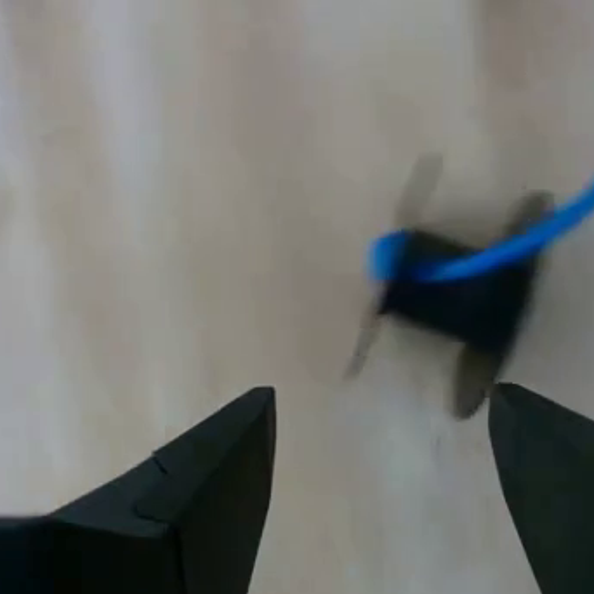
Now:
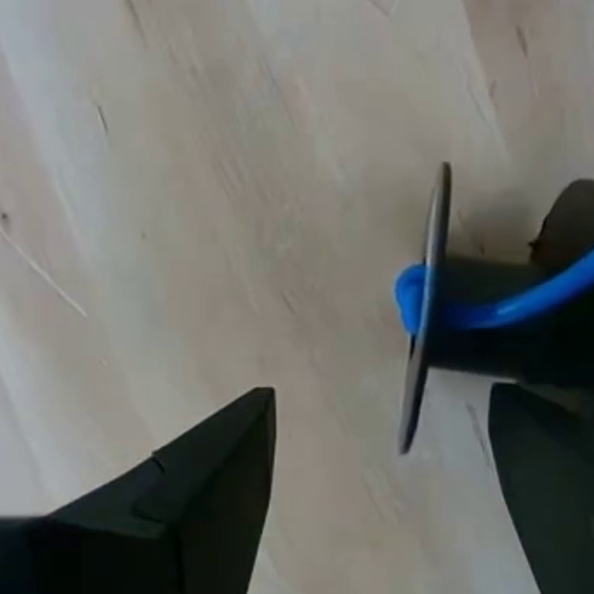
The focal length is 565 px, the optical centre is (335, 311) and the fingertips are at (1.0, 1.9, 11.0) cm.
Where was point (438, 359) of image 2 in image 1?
[395, 308]
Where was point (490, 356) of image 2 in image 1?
[434, 311]
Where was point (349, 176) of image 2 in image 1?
[356, 157]
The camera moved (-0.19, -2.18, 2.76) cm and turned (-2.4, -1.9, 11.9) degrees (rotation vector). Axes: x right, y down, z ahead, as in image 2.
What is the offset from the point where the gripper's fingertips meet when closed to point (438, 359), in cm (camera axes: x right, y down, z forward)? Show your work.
In image 1: (395, 308)
Lens distortion: small
Without the rotation = (395, 308) rotated by (2.4, 1.9, -11.9) degrees = (410, 270)
Shift in y = 270 − 359 = -89 px
Pixels from centre = 270 − 311 = -41 px
Depth = (focal length × move down − pixels from centre × move ahead) / shift = (565 × (-2.18) − (-41) × 2.76) / (-89) = (-1231.7 − (-113.16)) / (-89) = -1118.54 / (-89) = 12.6 cm
Right of the camera = (x − centre x) × depth / focal length = (438 − 335) × 12.6 / 565 = 2.3 cm
Down from the camera = (y − centre y) × depth / focal length = (359 − 311) × 12.6 / 565 = 1.1 cm
Offset = (right, down, depth) − fingertips = (2.3, 1.1, 12.6) − (1.0, 1.9, 11.0) = (1.3, -0.8, 1.6) cm
Between the fingers? no
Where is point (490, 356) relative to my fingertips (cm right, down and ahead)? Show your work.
In image 1: (434, 311)
Lens distortion: small
Without the rotation = (434, 311) rotated by (2.4, 1.9, -11.9) degrees = (449, 265)
Shift in y = 265 − 356 = -91 px
Pixels from centre = 265 − 311 = -46 px
Depth = (focal length × move down − pixels from centre × move ahead) / shift = (565 × (-2.18) − (-46) × 2.76) / (-91) = (-1231.7 − (-126.96)) / (-91) = -1104.74 / (-91) = 12.1 cm
Right of the camera = (x − centre x) × depth / focal length = (490 − 335) × 12.1 / 565 = 3.3 cm
Down from the camera = (y − centre y) × depth / focal length = (356 − 311) × 12.1 / 565 = 1.0 cm
Offset = (right, down, depth) − fingertips = (3.3, 1.0, 12.1) − (1.0, 1.9, 11.0) = (2.3, -0.9, 1.1) cm
Between the fingers? maybe
